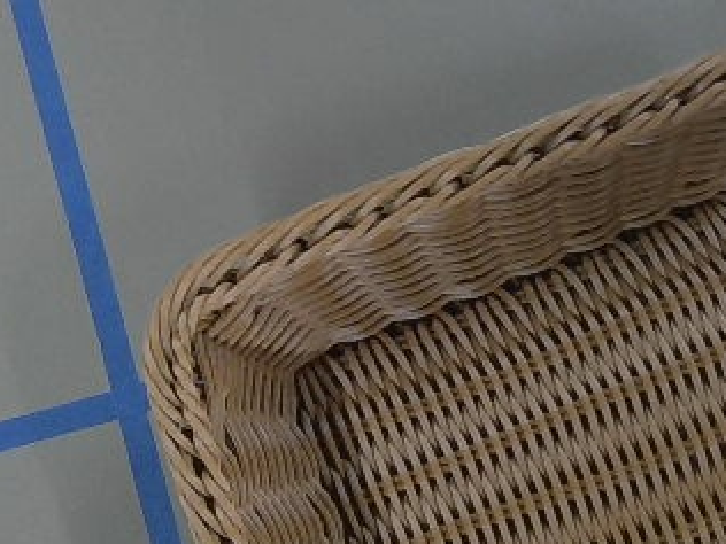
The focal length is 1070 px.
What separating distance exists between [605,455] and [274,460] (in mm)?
108

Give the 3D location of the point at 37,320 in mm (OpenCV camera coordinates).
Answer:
(-113, 17, 367)

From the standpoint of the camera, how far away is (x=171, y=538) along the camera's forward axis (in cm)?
35.5

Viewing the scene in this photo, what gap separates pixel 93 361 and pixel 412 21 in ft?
0.538

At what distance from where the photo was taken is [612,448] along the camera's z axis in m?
0.346

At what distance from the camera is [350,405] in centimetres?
35.0

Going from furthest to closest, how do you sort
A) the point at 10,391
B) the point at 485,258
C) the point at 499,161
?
the point at 10,391 > the point at 485,258 > the point at 499,161

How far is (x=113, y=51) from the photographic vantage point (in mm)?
384

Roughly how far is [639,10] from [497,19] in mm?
50

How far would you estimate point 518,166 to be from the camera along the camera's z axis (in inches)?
12.10

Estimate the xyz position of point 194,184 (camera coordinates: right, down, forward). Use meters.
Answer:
(-0.059, -0.030, 0.376)

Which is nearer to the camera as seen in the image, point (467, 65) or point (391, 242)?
point (391, 242)

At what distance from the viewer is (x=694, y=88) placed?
1.023 feet

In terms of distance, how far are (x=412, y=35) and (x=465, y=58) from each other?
0.067 feet

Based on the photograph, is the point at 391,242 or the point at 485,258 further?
the point at 485,258

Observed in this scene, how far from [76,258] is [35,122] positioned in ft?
0.167

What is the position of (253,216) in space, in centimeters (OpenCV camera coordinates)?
(-3.8, -1.9, 37.4)

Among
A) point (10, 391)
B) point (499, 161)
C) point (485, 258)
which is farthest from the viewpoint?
point (10, 391)

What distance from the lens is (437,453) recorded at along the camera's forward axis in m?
0.348

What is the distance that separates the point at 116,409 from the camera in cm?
36.2

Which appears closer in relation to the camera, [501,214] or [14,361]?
[501,214]

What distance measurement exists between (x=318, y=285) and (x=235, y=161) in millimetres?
77

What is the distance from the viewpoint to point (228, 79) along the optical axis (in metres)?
0.383
